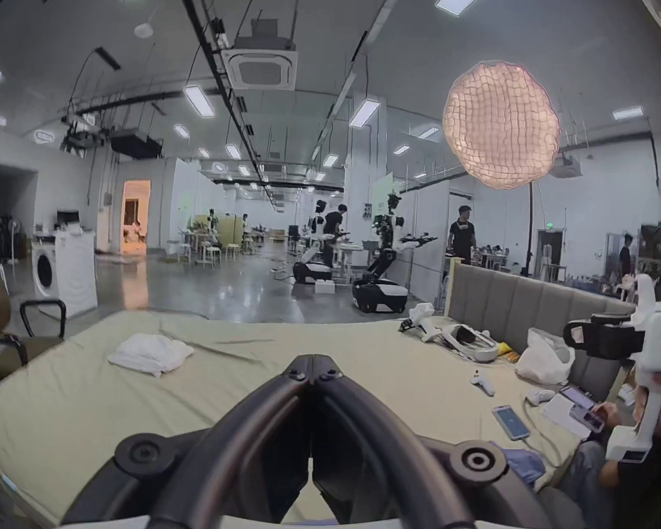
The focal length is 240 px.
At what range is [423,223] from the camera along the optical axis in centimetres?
353.3

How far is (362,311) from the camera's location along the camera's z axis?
307.6 centimetres

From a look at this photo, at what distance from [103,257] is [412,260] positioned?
7421 millimetres

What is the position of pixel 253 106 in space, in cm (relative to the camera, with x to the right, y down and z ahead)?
(-245.3, -516.3, 651.8)

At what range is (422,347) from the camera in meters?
1.037

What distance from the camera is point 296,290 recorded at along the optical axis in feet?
12.990

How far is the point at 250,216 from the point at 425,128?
6.699 metres

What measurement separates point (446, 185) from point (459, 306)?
7.046ft

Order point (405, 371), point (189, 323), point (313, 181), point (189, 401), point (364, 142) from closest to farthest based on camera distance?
point (189, 401), point (405, 371), point (189, 323), point (364, 142), point (313, 181)

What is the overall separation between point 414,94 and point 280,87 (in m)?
4.468

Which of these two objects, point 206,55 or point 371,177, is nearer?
point 206,55

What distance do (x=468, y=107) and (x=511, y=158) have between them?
0.428 metres

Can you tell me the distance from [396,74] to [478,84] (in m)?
5.293

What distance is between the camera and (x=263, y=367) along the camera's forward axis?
0.772 m

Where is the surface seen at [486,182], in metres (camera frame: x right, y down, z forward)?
(1.091, -0.557, 1.402)

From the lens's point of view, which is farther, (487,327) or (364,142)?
(364,142)

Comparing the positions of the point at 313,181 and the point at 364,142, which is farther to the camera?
the point at 313,181

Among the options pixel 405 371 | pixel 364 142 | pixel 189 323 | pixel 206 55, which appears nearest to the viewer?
pixel 405 371

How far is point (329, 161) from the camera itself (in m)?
7.501

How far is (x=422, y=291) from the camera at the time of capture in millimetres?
3547

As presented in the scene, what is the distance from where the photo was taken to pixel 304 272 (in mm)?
4318

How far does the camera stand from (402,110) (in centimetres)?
648.2

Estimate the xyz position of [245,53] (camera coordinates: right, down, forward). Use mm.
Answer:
(-1064, -2738, 2210)
